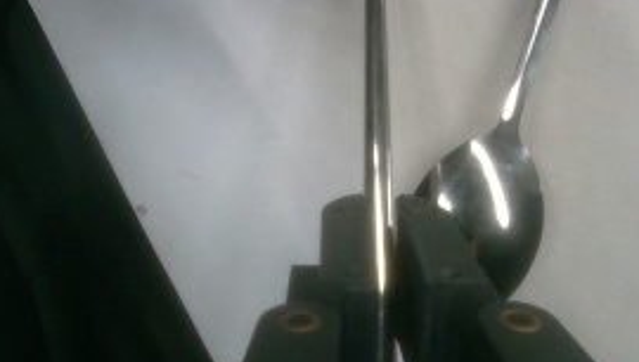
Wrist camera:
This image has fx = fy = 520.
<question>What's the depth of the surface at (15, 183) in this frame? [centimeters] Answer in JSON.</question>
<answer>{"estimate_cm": 19.9}</answer>
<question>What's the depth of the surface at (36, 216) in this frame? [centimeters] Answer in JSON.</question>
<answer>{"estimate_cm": 19.6}</answer>
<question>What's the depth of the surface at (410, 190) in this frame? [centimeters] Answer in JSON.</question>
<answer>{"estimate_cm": 15.1}</answer>
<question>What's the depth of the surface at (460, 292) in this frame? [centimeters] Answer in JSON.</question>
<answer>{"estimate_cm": 7.2}</answer>
